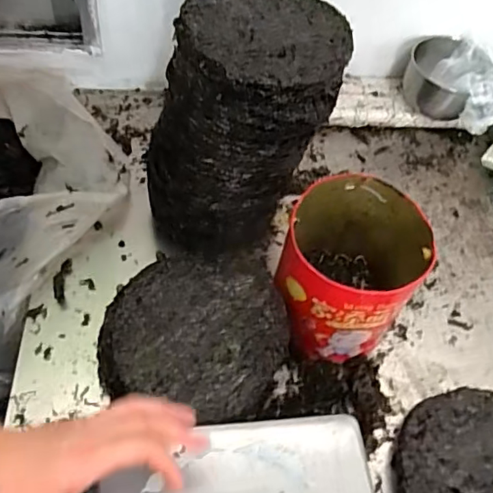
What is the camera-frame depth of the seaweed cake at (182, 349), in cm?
61.5
